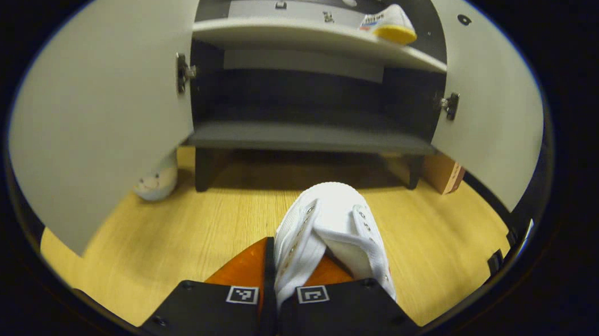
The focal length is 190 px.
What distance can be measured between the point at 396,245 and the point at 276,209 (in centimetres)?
21.4

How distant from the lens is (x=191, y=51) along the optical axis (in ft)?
0.599

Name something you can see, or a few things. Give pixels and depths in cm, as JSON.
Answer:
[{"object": "floor", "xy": [153, 250], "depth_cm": 16.7}, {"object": "shoe cabinet", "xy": [313, 137], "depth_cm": 28.4}]

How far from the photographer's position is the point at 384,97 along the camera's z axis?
0.491 metres

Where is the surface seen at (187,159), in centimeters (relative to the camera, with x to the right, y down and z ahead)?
(-26.6, -2.0, 37.5)

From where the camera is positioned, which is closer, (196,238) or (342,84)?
(196,238)

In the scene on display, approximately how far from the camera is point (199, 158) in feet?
0.910

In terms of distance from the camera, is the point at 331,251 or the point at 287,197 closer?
the point at 331,251

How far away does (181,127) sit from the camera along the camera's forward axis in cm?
20.3

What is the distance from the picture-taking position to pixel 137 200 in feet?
0.766

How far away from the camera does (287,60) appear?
395mm

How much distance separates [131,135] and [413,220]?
44.4 cm

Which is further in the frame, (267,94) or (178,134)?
(267,94)

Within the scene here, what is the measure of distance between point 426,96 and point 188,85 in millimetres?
476

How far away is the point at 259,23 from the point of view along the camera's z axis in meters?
0.160

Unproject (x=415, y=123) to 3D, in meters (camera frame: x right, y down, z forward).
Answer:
(0.299, -0.120, 0.380)

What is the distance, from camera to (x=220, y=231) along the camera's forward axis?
0.761 feet

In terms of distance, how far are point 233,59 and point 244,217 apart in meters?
0.424
